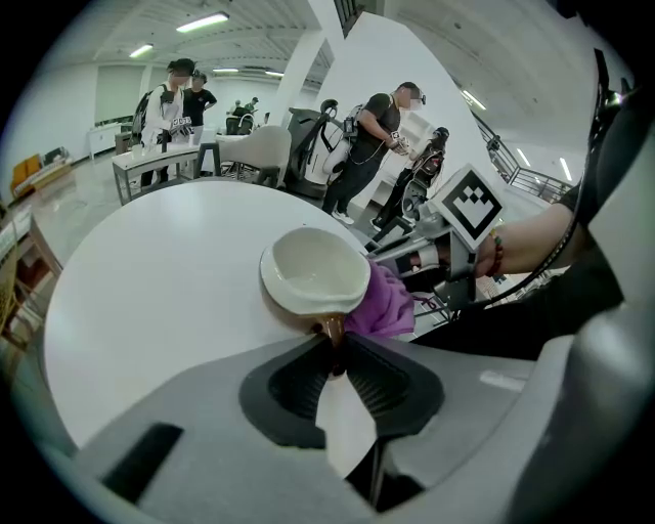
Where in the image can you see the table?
[153,276]

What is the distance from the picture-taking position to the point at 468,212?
0.119m

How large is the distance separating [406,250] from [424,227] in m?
0.034

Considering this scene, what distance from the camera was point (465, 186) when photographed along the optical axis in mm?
117

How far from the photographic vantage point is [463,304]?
0.508 feet

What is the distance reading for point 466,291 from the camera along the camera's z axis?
15.1 centimetres

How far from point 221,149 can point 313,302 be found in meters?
1.199

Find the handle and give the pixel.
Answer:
[331, 331]

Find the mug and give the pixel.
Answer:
(311,270)

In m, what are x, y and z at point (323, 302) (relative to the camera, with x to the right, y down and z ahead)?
(-0.005, 0.031, 0.104)

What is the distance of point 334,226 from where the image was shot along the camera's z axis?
32.9cm

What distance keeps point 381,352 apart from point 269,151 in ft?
3.575

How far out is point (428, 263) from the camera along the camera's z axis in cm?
15.6

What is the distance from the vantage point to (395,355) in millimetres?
64

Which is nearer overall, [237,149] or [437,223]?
[437,223]

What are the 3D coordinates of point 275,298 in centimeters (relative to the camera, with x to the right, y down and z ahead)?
(-3.9, 2.9, 10.4)

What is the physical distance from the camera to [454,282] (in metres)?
0.152

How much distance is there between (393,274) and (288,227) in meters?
0.196
